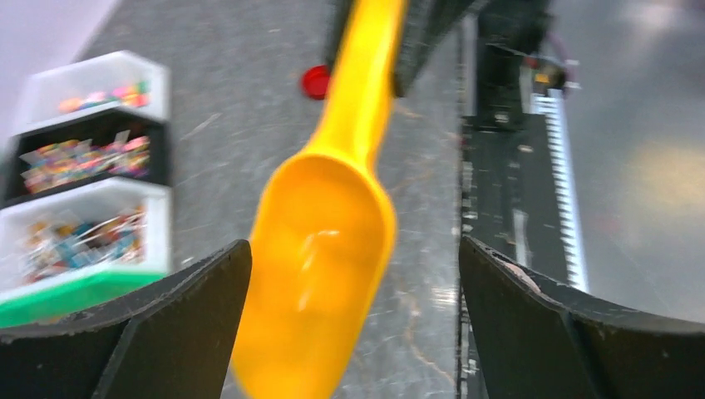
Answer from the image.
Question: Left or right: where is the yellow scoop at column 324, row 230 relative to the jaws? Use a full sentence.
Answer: To line up with the yellow scoop at column 324, row 230, the gripper must shift left.

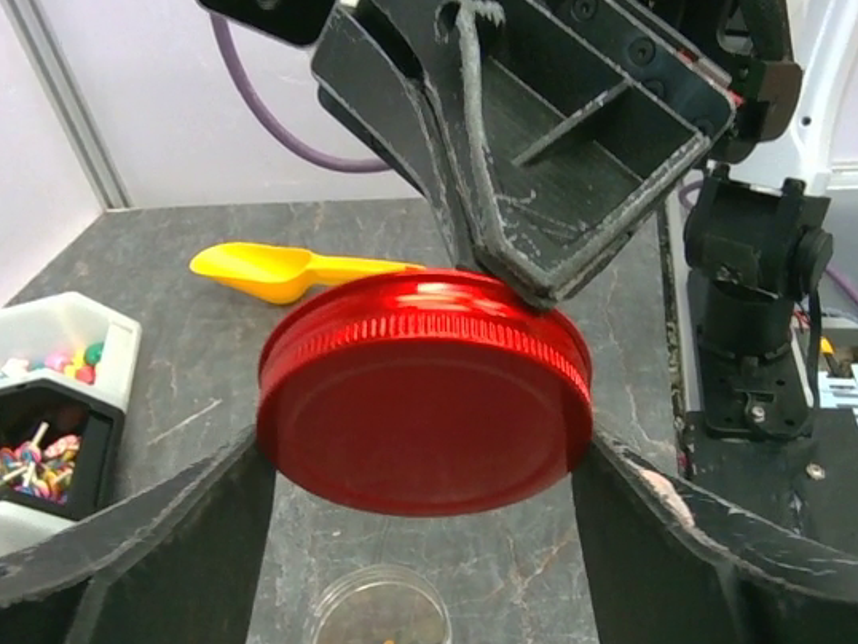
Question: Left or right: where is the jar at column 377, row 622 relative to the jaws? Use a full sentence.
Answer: To line up with the jar at column 377, row 622, the gripper must shift left.

